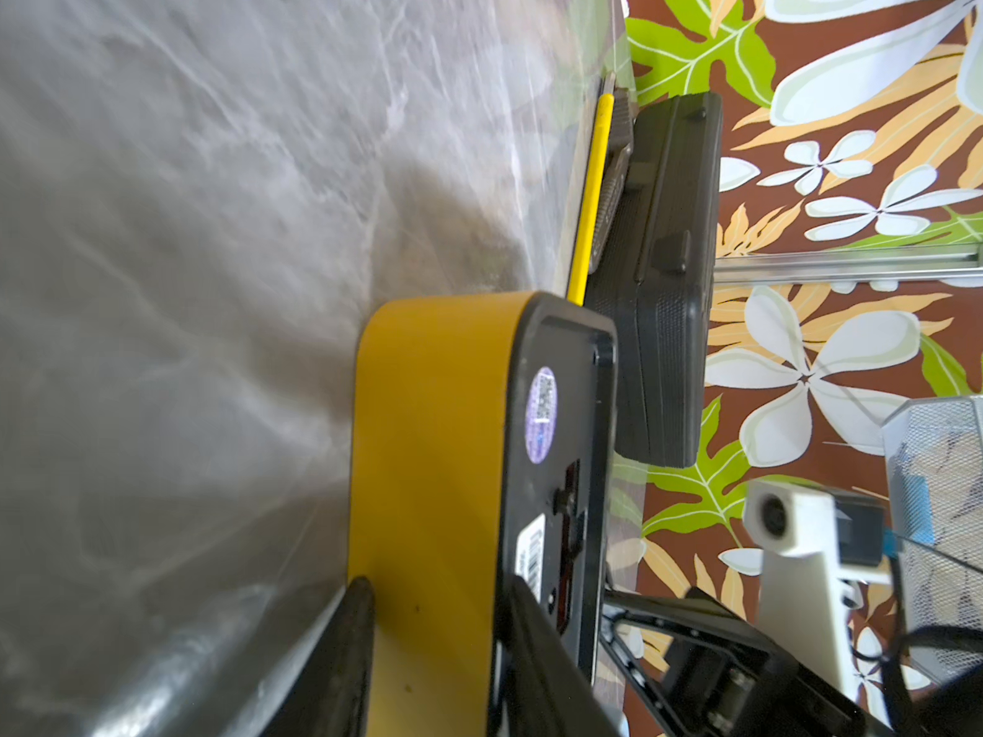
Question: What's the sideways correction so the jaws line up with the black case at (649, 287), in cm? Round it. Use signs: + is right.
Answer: +12

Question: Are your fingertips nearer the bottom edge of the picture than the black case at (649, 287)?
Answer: yes

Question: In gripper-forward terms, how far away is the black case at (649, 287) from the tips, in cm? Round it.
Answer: 17

